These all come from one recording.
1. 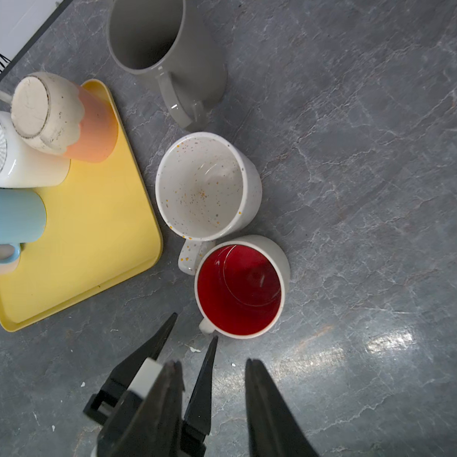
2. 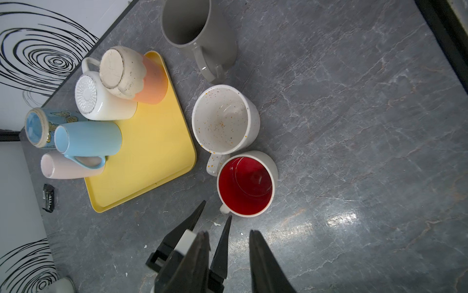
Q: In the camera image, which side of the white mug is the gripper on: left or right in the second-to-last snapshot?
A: right
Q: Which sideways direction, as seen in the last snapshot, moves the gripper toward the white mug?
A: left
